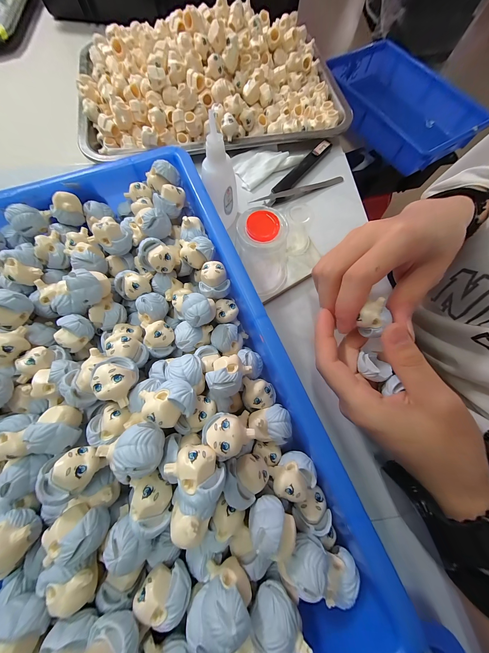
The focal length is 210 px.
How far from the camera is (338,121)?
10.89 inches

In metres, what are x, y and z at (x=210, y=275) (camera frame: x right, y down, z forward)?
(-0.025, -0.038, 0.153)

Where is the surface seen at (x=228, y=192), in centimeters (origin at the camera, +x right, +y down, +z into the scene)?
(-1.6, -13.4, 20.8)

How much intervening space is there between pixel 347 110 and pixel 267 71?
4.58 inches

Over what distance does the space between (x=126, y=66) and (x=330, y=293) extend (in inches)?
14.78

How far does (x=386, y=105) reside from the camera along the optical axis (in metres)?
0.571

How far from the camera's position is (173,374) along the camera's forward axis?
12.7cm

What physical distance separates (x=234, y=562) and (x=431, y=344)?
0.254m

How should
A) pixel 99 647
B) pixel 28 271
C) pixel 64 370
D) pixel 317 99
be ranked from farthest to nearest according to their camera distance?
1. pixel 317 99
2. pixel 28 271
3. pixel 64 370
4. pixel 99 647

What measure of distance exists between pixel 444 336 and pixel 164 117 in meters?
0.395

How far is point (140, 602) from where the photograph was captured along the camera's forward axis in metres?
0.104

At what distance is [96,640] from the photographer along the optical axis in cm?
9.2

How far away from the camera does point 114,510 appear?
5.00 inches

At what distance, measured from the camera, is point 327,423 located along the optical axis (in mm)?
180

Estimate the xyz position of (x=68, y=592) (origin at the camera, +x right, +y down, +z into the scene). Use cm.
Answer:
(-8.6, 13.1, 10.2)

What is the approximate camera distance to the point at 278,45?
0.279 metres

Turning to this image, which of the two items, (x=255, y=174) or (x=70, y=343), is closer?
(x=70, y=343)

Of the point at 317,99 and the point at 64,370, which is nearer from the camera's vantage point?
the point at 64,370

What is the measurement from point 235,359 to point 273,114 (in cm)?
33.8

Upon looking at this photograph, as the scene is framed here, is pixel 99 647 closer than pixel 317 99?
Yes

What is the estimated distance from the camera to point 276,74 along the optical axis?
28.1 centimetres

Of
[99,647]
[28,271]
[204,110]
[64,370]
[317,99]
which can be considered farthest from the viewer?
[317,99]

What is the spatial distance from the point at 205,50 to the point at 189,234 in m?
0.274
